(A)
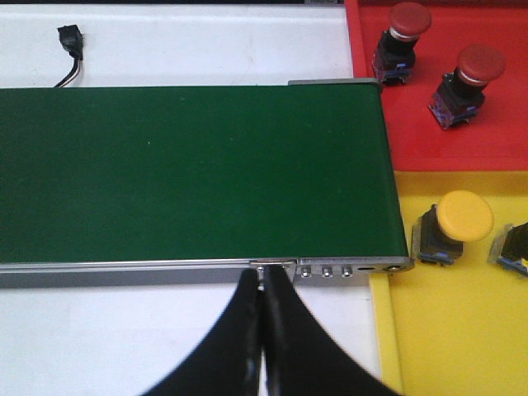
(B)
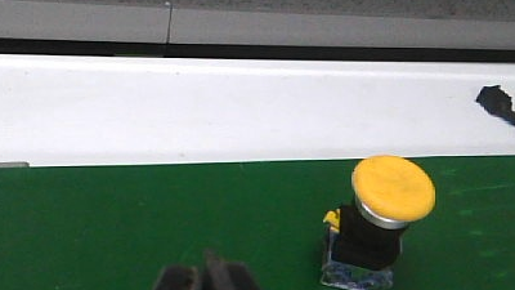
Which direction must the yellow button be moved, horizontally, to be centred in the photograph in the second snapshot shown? Left
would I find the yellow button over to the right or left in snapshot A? Right
